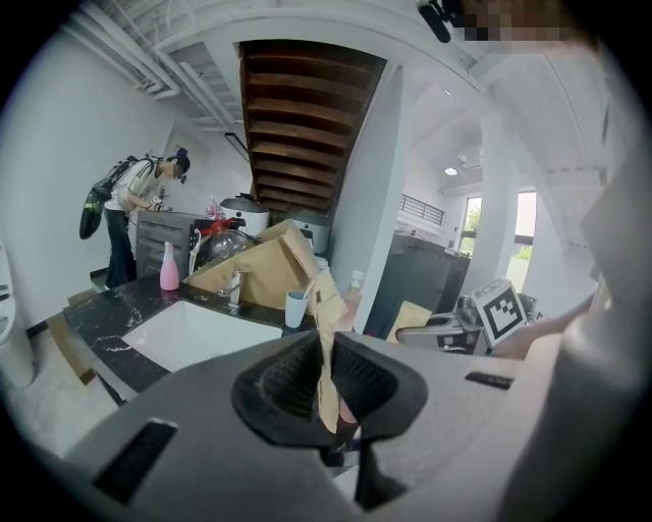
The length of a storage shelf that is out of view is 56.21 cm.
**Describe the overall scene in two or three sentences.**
A fisheye view shows a white-walled room with a dark countertop, a sink and assorted items such as a cardboard box and rice-cooker-like appliances. Wooden stairs rise overhead, and someone wearing a backpack stands on the left. A dark gripper fills the foreground, and windows are visible on the right.

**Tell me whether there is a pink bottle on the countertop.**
Yes, a pink bottle is standing on the countertop.

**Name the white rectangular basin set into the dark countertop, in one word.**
Sink

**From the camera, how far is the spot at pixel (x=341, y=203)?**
2.39 m

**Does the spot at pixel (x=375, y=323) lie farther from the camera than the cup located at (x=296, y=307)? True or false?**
true

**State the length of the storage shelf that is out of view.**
The storage shelf is 56.21 cm long.

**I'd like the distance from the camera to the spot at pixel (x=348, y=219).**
1.65 m

